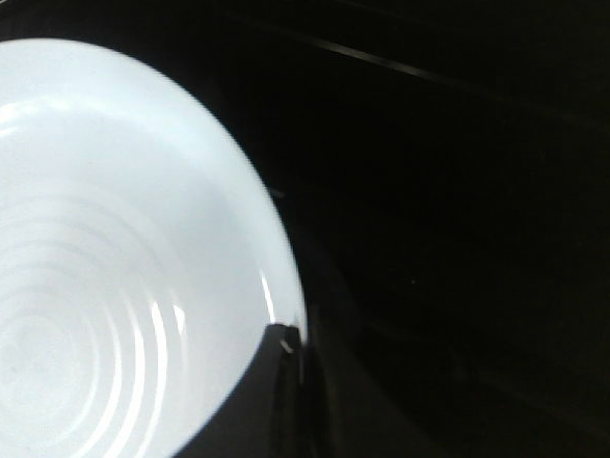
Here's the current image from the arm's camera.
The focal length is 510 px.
the plate at (88, 296) farther than the point at (318, 367) by (m):
0.06
the point at (269, 112) farther than the point at (586, 276) by (m):
0.03
the point at (571, 204) farther than the point at (124, 123) by (m):
0.03
the point at (404, 334) farther than the point at (280, 292) by (m):
0.05
line length the point at (269, 112) to the plate at (88, 296) (m):
0.10
the point at (571, 204) → the point at (124, 123) length (m):
0.15
